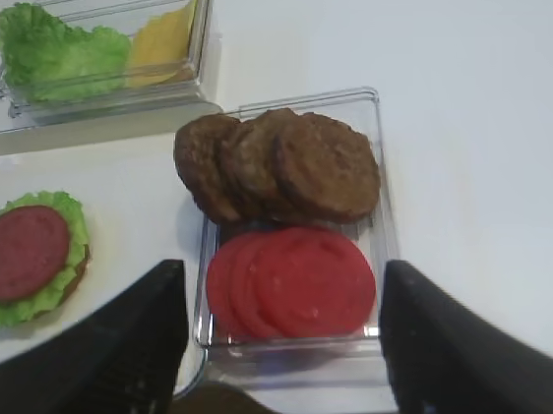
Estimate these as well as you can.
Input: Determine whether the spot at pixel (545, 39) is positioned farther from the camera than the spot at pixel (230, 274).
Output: yes
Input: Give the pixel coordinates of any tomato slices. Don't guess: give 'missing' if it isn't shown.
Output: (293, 281)
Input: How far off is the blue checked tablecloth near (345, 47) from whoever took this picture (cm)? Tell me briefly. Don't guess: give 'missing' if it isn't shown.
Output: missing
